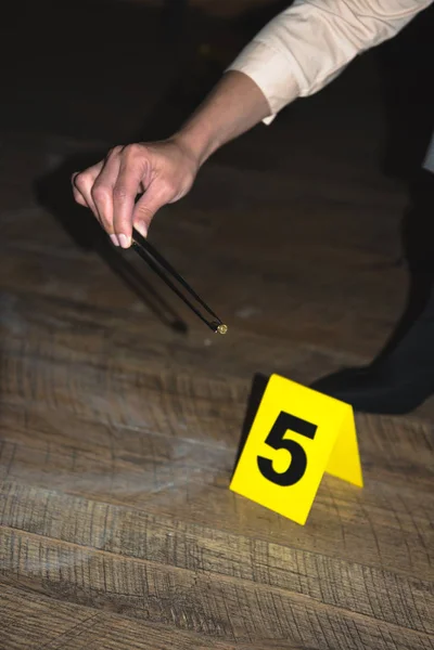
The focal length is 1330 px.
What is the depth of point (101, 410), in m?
1.298
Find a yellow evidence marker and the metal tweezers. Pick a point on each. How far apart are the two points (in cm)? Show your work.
Yellow evidence marker: pixel (296, 449), depth ≈ 114.8 cm
Metal tweezers: pixel (169, 282), depth ≈ 107.4 cm
Difference across the image ≈ 17.8 cm
Depth difference = 114.8 - 107.4 = 7.4 cm
Total distance = sqrt(difference across the image^2 + depth difference^2) = sqrt(17.8^2 + 7.4^2) = 19.3 cm
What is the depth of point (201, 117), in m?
1.114
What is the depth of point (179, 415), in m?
1.302
